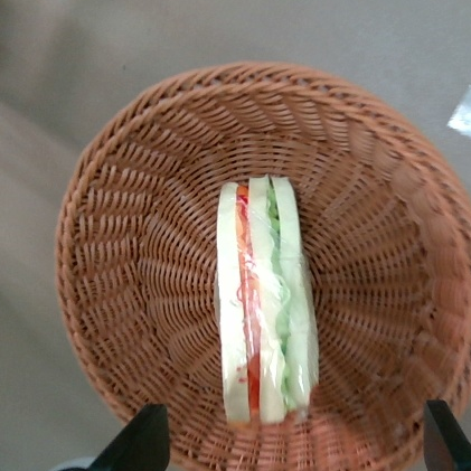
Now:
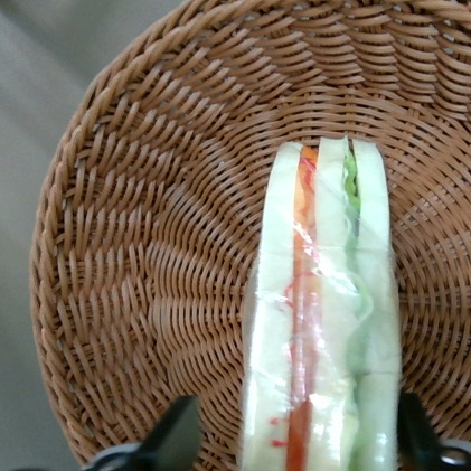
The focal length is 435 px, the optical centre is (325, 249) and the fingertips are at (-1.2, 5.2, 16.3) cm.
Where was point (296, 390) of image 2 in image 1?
[249, 350]
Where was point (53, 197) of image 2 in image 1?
[65, 242]
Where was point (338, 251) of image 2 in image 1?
[267, 261]
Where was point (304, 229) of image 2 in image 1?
[244, 250]
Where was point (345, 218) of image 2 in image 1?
[270, 238]
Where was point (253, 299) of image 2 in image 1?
[217, 298]
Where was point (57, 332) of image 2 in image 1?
[85, 334]
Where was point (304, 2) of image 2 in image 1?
[222, 93]
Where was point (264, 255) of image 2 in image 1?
[221, 269]
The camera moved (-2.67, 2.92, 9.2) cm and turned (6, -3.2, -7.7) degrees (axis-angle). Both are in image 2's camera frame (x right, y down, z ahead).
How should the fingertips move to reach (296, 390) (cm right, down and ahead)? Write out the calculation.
Match in image 1: (249, 350)
Lens distortion: small
Corrected for the turn = (249, 350) rotated by (-6, 3.2, 7.7) degrees = (256, 388)
Shift in x = 256 - 296 = -40 px
Pixels from centre = 256 - 325 = -69 px
Depth = (focal length × move right - pixels from centre × move ahead) / shift = (435 × (-2.67) - (-69) × 9.2) / (-40) = (-1161.45 - (-634.8)) / (-40) = -526.65 / (-40) = 13.2 cm
Right of the camera = (x - centre x) × depth / focal length = (296 - 325) × 13.2 / 435 = -0.9 cm
Down from the camera = (y - centre y) × depth / focal length = (390 - 249) × 13.2 / 435 = 4.3 cm
Offset = (right, down, depth) - fingertips = (-0.9, 4.3, 13.2) - (-1.2, 5.2, 16.3) = (0.3, -0.9, -3.1) cm
Between the fingers? maybe
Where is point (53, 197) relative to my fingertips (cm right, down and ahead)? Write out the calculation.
Match in image 1: (65, 242)
Lens distortion: small
Corrected for the turn = (65, 242) rotated by (-6, 3.2, 7.7) degrees = (97, 255)
Shift in y = 255 - 197 = 58 px
Pixels from centre = 255 - 249 = 6 px
Depth = (focal length × move down - pixels from centre × move ahead) / shift = (435 × 2.92 - 6 × 9.2) / 58 = (1270.2 - 55.2) / 58 = 1215 / 58 = 20.9 cm
Right of the camera = (x - centre x) × depth / focal length = (53 - 325) × 20.9 / 435 = -13.1 cm
Down from the camera = (y - centre y) × depth / focal length = (197 - 249) × 20.9 / 435 = -2.5 cm
Offset = (right, down, depth) - fingertips = (-13.1, -2.5, 20.9) - (-1.2, 5.2, 16.3) = (-11.9, -7.7, 4.6) cm
Between the fingers? no
